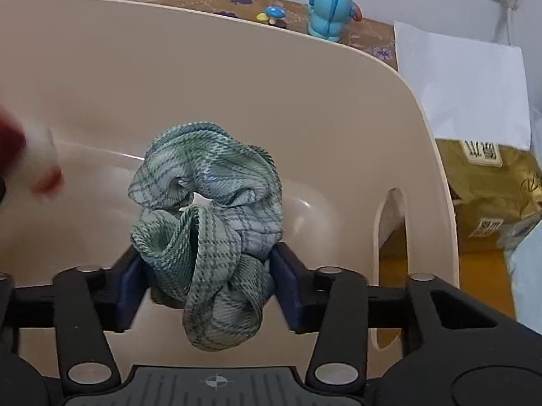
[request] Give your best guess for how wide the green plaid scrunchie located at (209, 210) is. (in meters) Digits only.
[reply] 0.047
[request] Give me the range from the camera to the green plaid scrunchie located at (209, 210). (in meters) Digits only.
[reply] 0.124
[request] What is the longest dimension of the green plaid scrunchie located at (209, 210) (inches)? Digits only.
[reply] 2.9
